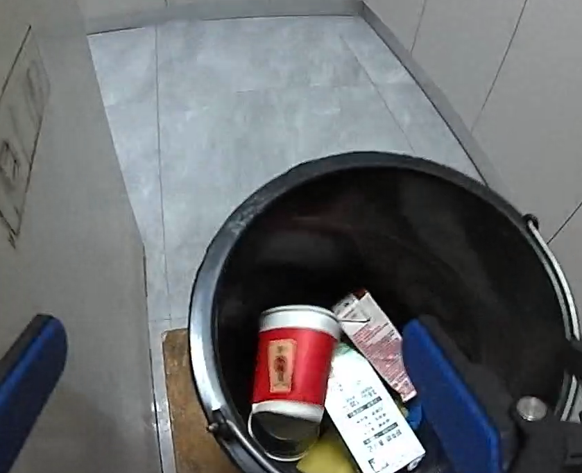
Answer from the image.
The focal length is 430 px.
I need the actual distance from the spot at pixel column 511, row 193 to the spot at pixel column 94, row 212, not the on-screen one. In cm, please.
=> 107.5 centimeters.
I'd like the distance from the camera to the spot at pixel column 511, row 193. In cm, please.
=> 110.1 centimeters.
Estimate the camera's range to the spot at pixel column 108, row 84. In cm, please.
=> 131.1 centimeters.
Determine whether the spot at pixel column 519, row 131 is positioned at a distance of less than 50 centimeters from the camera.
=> No.
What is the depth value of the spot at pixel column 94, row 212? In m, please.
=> 0.506 meters.
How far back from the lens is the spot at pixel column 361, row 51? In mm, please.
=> 1574 millimeters.
